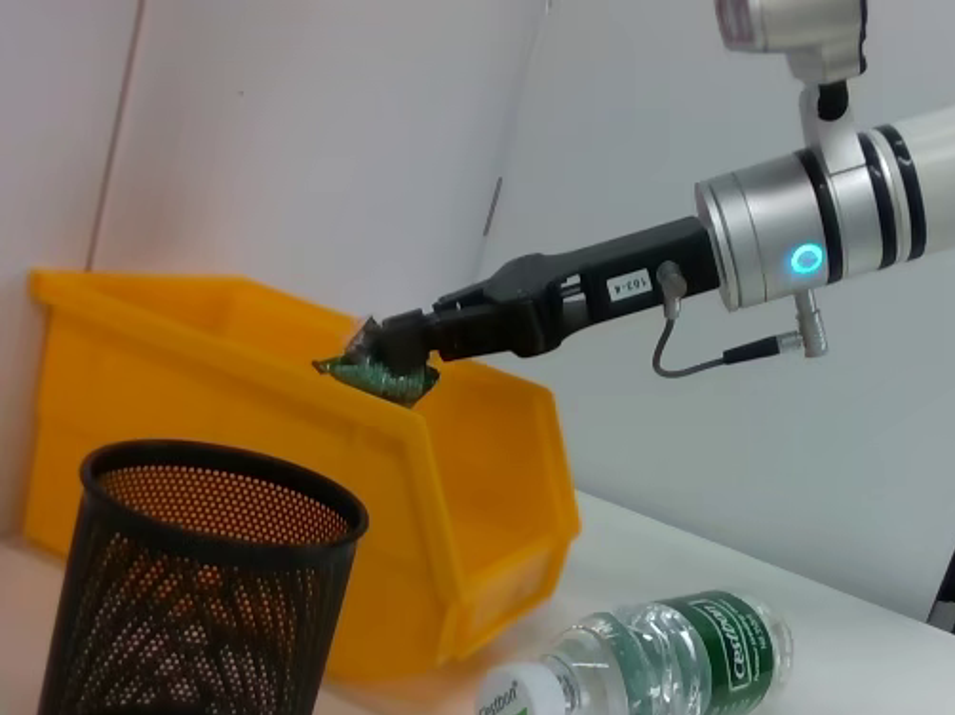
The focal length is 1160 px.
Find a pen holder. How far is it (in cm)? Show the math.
Location: (183, 668)
Opposite edges: (53, 632), (320, 682)
Apparent span = sqrt((320 - 53)**2 + (682 - 632)**2) = 272 px
True span ~ 7.7 cm
Depth = focal length * true span / apparent span = 1160 * 7.7 / 272 = 32.8 cm
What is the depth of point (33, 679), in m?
0.41
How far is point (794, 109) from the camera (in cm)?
80.6
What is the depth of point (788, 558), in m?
0.86
